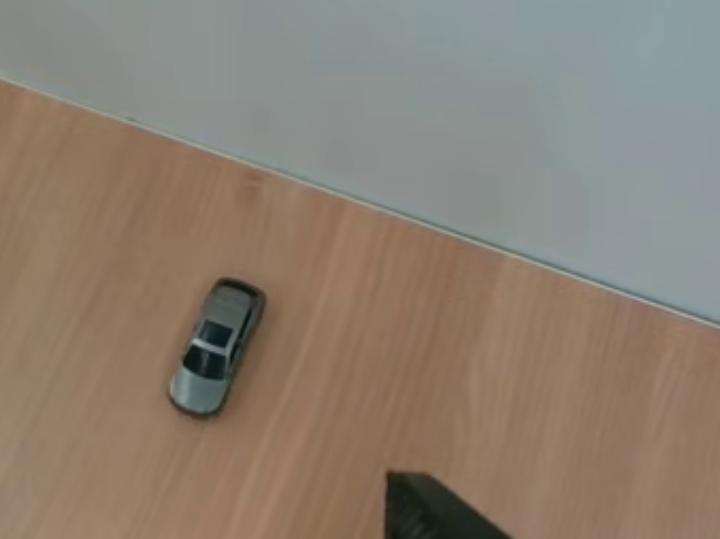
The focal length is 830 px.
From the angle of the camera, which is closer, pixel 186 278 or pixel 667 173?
pixel 667 173

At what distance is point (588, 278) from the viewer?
418 mm

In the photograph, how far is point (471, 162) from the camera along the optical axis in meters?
0.355

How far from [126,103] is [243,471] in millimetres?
190

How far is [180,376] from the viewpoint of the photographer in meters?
0.365

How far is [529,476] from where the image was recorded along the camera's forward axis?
38.2cm

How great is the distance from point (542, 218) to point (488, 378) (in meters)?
0.078

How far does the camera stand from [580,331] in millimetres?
408

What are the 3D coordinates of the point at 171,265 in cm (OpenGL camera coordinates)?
(-9.3, 0.2, -39.8)

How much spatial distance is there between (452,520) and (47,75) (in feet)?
1.225

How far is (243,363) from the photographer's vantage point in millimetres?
385

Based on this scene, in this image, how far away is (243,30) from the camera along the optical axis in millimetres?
315

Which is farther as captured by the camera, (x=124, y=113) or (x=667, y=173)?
(x=124, y=113)

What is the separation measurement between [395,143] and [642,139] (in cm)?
10.1

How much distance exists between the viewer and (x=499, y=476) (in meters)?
0.381

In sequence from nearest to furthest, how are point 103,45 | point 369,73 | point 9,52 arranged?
1. point 369,73
2. point 103,45
3. point 9,52

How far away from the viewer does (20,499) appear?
35.3cm

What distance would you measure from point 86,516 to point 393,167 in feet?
0.684

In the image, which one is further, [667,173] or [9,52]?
[9,52]

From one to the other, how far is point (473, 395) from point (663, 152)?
5.59 inches

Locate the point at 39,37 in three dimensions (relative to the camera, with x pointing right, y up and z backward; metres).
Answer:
(-0.150, 0.109, -0.370)

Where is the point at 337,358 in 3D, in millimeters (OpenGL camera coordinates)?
(-11, -42, -391)

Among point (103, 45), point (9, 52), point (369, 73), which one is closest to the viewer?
point (369, 73)
